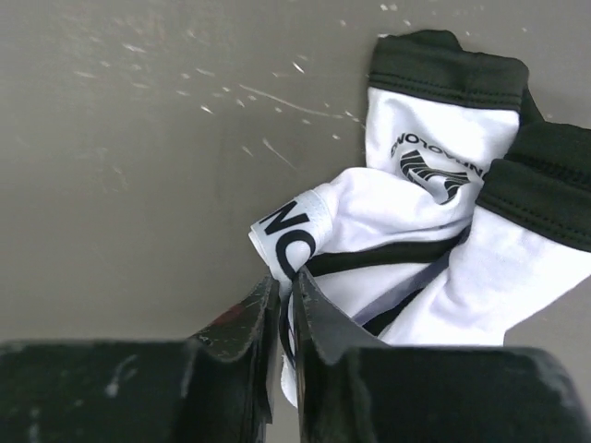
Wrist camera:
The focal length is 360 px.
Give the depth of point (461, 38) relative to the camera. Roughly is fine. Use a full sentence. Along the camera's viewing axis, point (461, 38) is 16 centimetres out.
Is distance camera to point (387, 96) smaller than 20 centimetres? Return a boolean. true
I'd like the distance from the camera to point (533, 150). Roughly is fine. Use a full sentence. The camera is separated from point (533, 150) by 13 centimetres.
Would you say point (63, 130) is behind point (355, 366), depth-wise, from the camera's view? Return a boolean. true
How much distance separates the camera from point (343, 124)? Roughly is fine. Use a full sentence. The z-distance from the camera to point (343, 124) is 16 centimetres.
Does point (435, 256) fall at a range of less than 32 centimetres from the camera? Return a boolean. true
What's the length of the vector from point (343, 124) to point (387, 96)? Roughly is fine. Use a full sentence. The distance separating point (343, 124) and point (387, 96) is roughly 2 centimetres.
